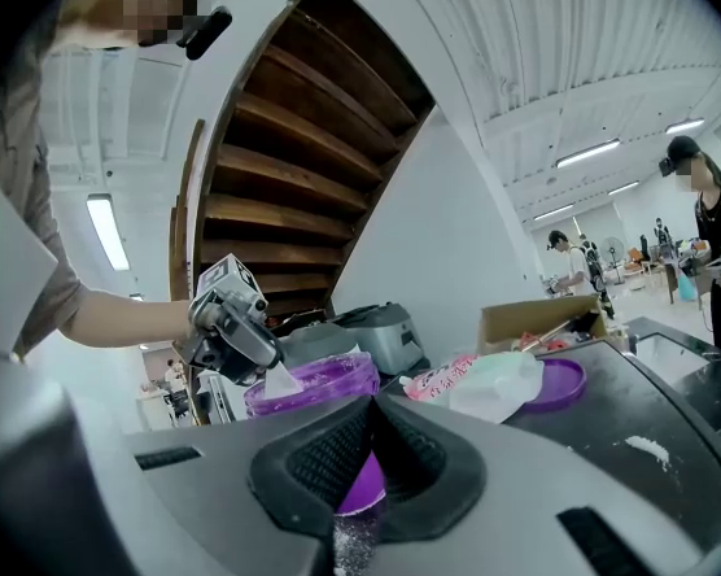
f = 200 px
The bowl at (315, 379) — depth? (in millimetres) about 305 millimetres
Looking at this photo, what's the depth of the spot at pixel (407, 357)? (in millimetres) about 1142 millimetres
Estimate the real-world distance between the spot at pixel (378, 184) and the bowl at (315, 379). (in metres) about 1.676 metres
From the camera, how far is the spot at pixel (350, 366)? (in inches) about 11.8 inches
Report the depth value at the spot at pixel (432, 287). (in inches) about 55.9 inches
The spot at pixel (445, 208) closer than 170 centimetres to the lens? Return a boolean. true
